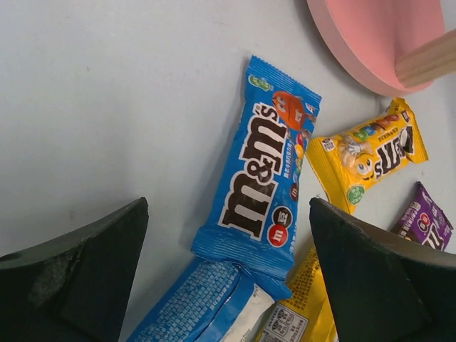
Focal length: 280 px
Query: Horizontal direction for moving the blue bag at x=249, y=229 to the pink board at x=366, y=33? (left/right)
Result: right
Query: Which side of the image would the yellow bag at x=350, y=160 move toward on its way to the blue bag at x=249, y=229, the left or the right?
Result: left
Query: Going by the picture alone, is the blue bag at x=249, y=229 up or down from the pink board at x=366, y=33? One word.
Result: down
